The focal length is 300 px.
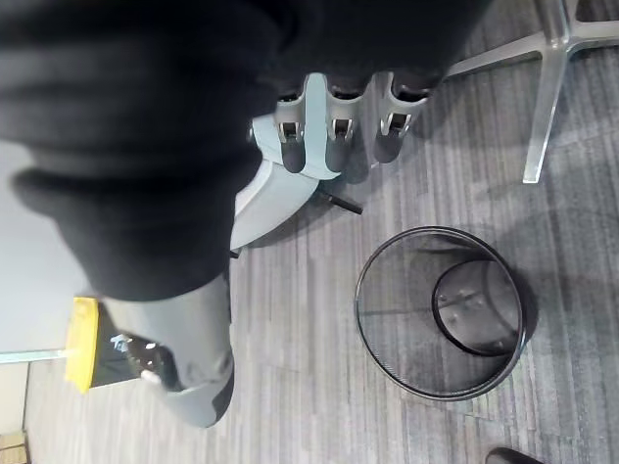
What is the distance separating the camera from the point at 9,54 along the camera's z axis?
0.143ft

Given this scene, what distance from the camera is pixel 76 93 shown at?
1.56 inches

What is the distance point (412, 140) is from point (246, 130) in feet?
2.731

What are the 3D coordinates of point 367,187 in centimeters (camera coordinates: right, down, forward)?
(17.0, -12.9, 86.8)

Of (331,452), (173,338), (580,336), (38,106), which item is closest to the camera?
(38,106)

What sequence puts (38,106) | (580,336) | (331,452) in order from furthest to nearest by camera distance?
(331,452)
(580,336)
(38,106)

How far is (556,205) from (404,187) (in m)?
0.318

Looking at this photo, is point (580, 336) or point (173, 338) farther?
point (580, 336)

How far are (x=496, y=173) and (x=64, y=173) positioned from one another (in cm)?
78.8

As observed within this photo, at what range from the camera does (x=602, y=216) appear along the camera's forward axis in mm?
561

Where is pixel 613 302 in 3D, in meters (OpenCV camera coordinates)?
(0.546, 0.128, 0.529)

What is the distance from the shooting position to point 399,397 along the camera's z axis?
72.3cm

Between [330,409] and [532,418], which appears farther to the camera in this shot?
[330,409]

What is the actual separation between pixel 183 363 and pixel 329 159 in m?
0.144

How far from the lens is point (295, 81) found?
0.225 ft

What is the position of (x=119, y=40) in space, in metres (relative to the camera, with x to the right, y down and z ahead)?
(-0.025, -0.025, 0.038)

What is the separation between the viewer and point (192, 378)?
72 mm

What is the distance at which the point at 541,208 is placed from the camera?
24.26 inches

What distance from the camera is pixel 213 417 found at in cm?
8.6

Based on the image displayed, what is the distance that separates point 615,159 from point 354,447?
87.2 centimetres

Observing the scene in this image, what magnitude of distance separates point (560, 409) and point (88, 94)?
79.4 centimetres

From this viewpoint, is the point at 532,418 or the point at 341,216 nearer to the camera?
the point at 532,418

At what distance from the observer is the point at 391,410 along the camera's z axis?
0.730 meters
